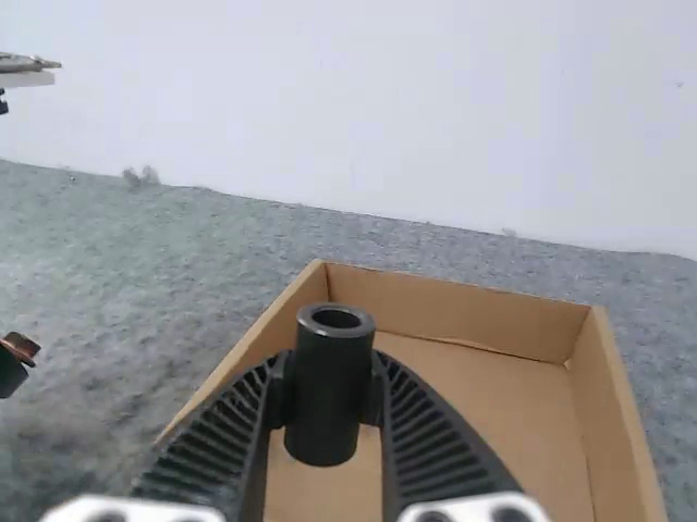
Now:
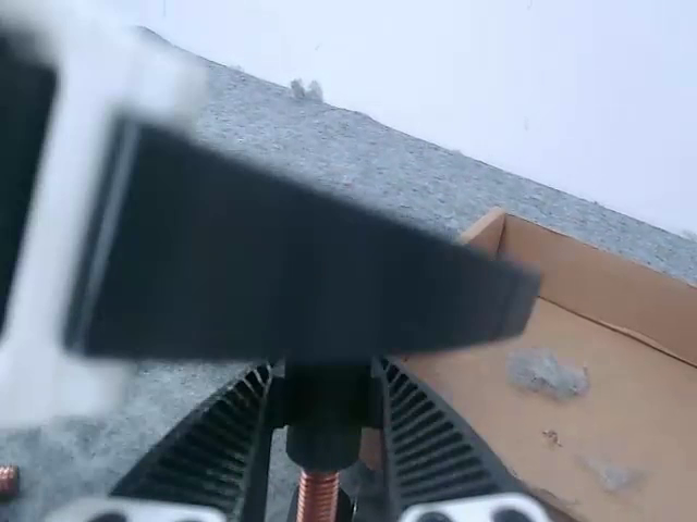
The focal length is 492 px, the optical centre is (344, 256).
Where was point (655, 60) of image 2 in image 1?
[433, 91]
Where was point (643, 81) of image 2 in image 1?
[429, 110]
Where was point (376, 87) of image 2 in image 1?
[206, 160]
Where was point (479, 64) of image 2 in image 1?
[291, 123]
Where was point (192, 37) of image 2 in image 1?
[12, 148]
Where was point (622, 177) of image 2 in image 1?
[441, 196]
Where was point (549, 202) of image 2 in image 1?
[386, 233]
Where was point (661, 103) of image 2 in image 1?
[450, 126]
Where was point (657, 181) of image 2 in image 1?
[469, 192]
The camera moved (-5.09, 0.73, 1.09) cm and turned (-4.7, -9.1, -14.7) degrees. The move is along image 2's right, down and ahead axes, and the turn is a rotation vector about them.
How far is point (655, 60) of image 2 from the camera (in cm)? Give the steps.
Same point in image 1: (433, 91)
Lens distortion: small
With the camera's turn undone = (433, 91) rotated by (4.7, 9.1, 14.7) degrees = (569, 77)
Parallax in x = 569 - 655 = -86 px
Pixels from centre = 569 - 344 = 225 px
Depth = (focal length * move right - pixels from centre * move ahead) / parallax = (492 * (-5.09) - 225 * 1.09) / (-86) = (-2504.28 - 245.25) / (-86) = -2749.53 / (-86) = 32.0 cm
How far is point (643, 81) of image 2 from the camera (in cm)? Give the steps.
Same point in image 1: (429, 110)
Lens distortion: small
With the camera's turn undone = (429, 110) rotated by (4.7, 9.1, 14.7) degrees = (558, 96)
Parallax in x = 558 - 643 = -85 px
Pixels from centre = 558 - 344 = 214 px
Depth = (focal length * move right - pixels from centre * move ahead) / parallax = (492 * (-5.09) - 214 * 1.09) / (-85) = (-2504.28 - 233.26) / (-85) = -2737.54 / (-85) = 32.2 cm
